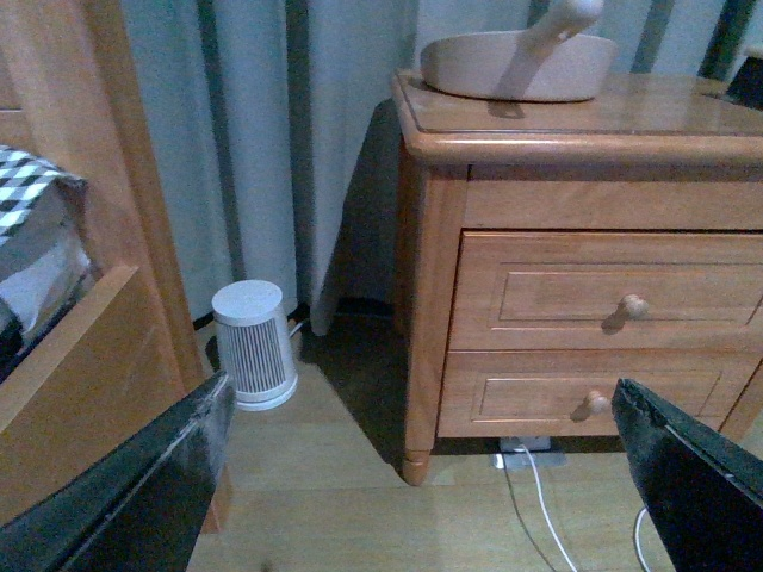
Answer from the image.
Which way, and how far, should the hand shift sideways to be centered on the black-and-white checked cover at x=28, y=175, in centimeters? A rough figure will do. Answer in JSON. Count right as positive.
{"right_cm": -25}
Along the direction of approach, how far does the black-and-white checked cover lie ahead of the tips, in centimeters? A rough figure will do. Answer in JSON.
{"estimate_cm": 24}
